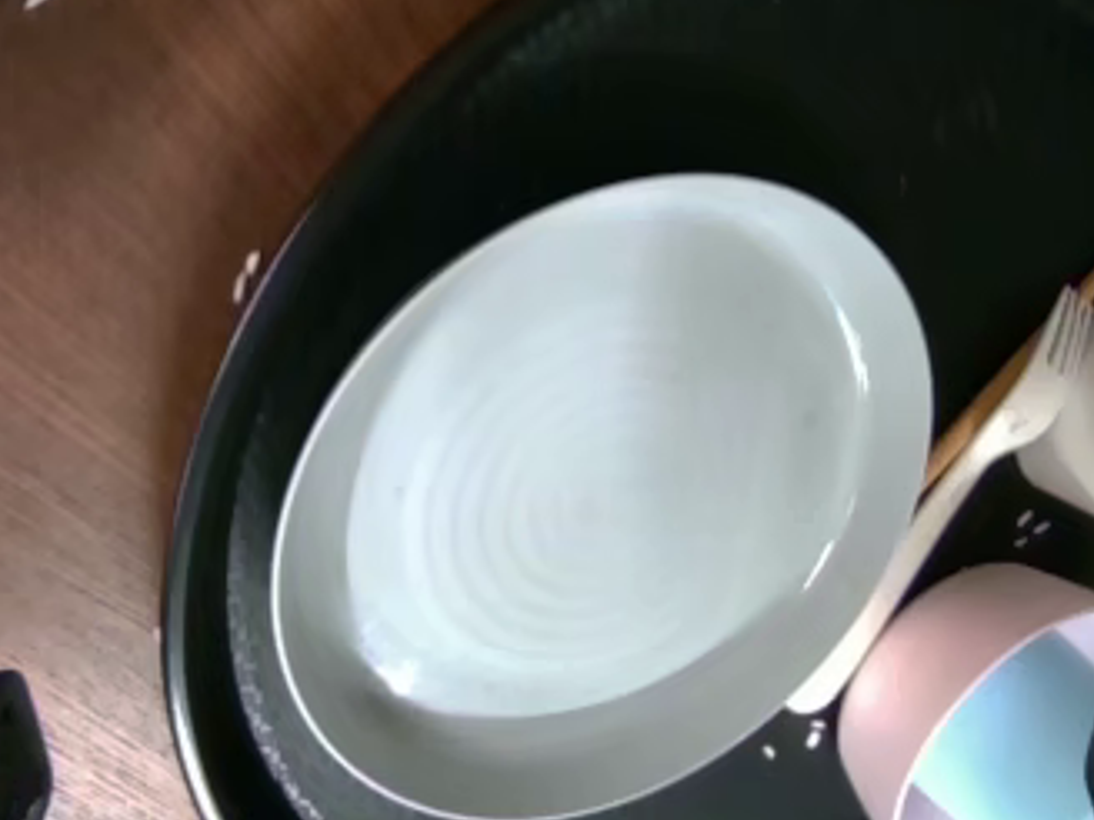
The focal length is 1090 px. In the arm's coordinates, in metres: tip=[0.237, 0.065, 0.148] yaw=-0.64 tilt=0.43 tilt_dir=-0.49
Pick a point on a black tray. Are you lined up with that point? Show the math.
Black tray: at (888, 35)
Going straight down, the gripper lands at: (281, 258)
Error right in the picture ≈ 0.158 m
Error up in the picture ≈ 0.035 m
Picture right, in the arm's axes = (cos(yaw), sin(yaw)) = (cos(-0.64), sin(-0.64)) = (0.802, -0.597)
Picture up, in the arm's axes = (-sin(yaw), cos(yaw)) = (0.597, 0.802)
Move = error right · picture right + error up · picture up = 0.158 · (0.802, -0.597) + 0.035 · (0.597, 0.802) = (0.148, -0.066) m
New position = tip + move = (0.237, 0.065) + (0.148, -0.066) = (0.385, -0.001) m
Distance to move = √(0.148² + (-0.066)²) = 0.162 m
Lined up (within 0.02 m)? 0.162 ≥ 0.02, so no
